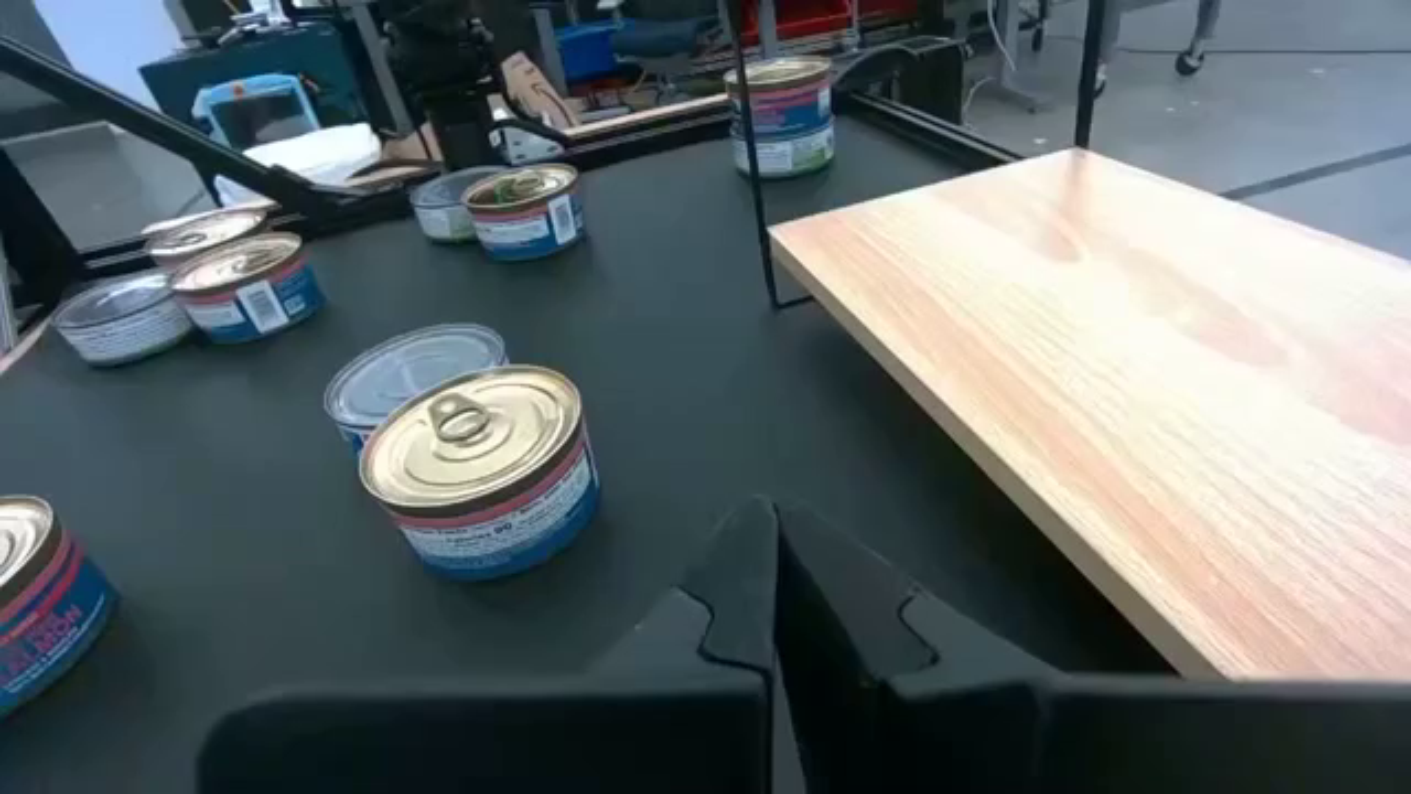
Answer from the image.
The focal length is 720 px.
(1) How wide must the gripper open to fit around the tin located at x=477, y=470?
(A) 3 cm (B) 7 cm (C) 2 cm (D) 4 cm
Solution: B
